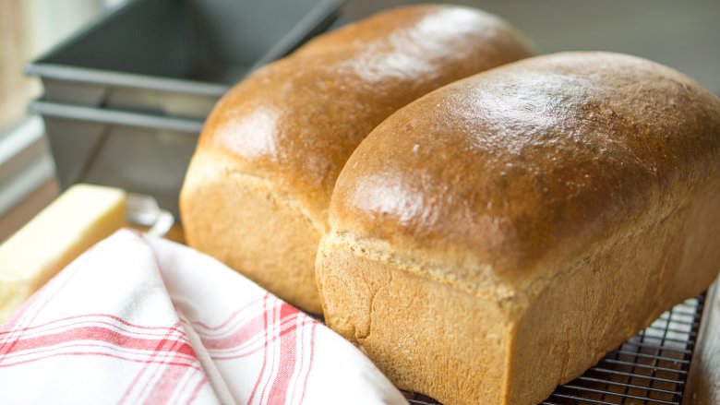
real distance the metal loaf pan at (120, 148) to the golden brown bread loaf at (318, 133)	19.8 centimetres
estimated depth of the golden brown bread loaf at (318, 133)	69.6 centimetres
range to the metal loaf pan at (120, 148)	83.6 centimetres
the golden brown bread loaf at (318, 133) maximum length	21.4 centimetres
